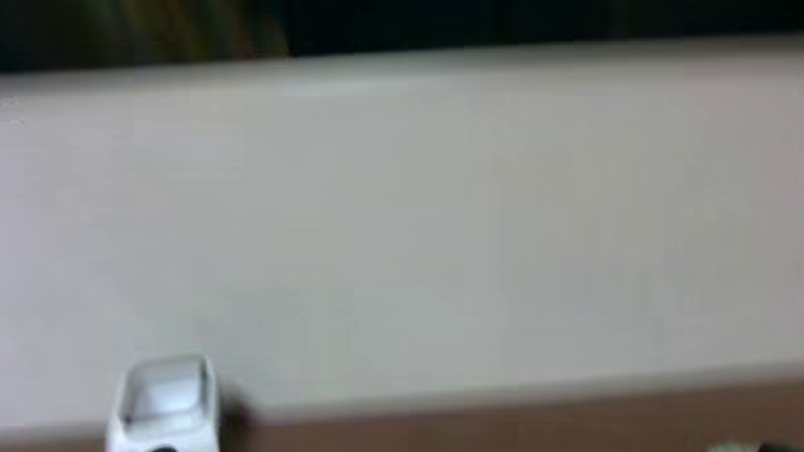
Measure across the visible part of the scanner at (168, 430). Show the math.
True size ≈ 9.3 cm
Edges: (107, 434), (219, 427)
Apparent size = √((219 - 107)² + (434 - 427)²) = 112 px
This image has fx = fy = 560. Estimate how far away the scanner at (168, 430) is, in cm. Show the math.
Distance = focal length × true size / apparent size = 560 × 9.3 / 112 = 46.5 cm
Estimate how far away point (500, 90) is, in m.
0.567
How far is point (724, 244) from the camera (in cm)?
62.7
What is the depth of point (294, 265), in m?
0.599
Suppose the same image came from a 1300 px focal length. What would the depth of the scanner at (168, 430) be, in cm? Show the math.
Distance = focal length × true size / apparent size = 1300 × 9.3 / 112 = 107.9 cm
